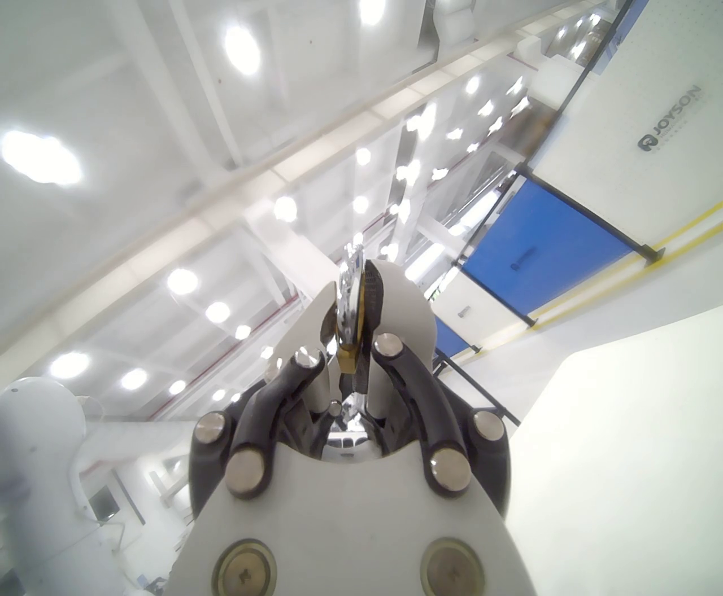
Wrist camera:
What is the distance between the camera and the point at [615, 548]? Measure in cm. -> 22.4
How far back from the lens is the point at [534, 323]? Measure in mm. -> 3115
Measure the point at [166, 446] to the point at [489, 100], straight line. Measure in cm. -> 1009.6
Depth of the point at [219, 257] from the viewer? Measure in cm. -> 426.3
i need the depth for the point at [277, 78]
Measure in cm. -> 328.9
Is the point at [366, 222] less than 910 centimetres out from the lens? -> Yep
